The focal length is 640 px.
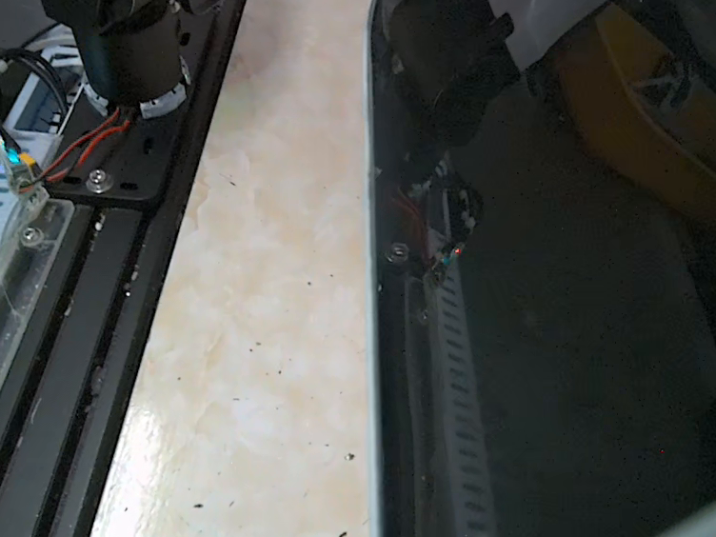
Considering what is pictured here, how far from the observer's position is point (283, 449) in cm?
32.7

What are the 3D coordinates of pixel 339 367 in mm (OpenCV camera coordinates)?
(-10, 53, 356)

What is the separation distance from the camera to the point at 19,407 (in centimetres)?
33.5

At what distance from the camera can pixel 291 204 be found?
426 mm

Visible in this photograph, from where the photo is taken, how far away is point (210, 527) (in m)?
0.304

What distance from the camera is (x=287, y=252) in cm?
40.2

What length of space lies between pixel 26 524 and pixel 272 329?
5.79 inches

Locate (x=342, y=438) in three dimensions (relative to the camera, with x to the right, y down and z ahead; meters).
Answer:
(-0.007, 0.084, 0.333)

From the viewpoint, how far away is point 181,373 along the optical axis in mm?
350

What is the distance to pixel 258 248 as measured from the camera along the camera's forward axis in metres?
0.402

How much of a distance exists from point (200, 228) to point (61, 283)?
84 millimetres

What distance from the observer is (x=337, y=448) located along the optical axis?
1.081 ft

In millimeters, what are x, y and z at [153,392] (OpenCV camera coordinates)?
(-107, 62, 343)

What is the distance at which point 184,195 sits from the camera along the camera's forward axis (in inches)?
16.72

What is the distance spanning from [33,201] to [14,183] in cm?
1.4

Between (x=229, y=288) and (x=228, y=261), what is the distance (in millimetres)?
19
